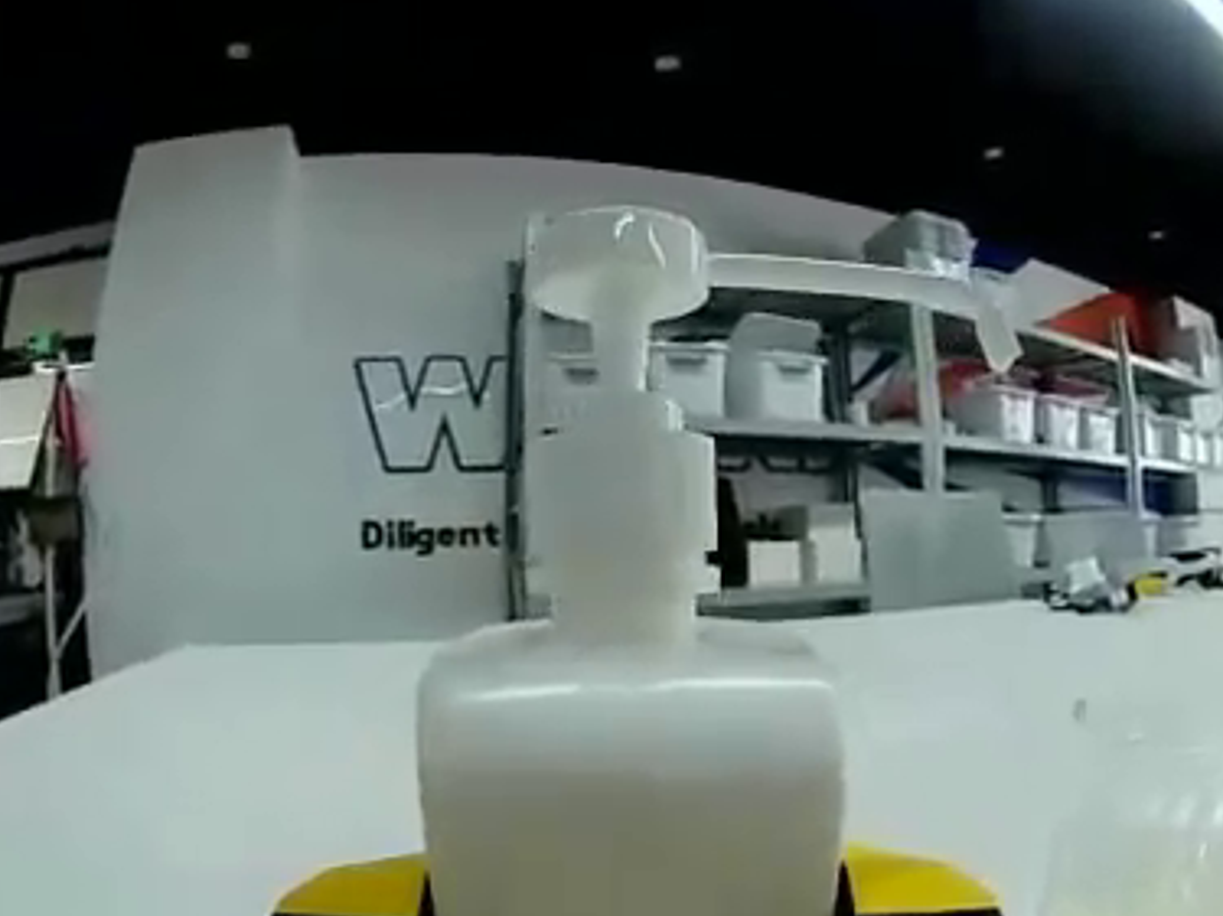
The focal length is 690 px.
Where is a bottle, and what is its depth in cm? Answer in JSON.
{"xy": [631, 764], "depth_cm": 7.9}
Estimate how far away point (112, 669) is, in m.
2.028
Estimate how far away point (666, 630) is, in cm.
9.2
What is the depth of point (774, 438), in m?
2.387
